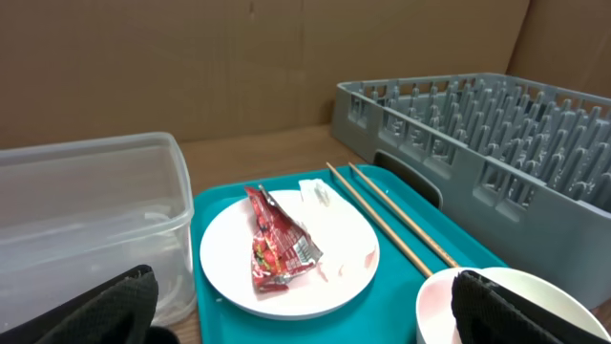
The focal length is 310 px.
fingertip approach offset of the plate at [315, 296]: 137 mm
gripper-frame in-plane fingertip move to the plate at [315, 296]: right 9 mm, then down 158 mm
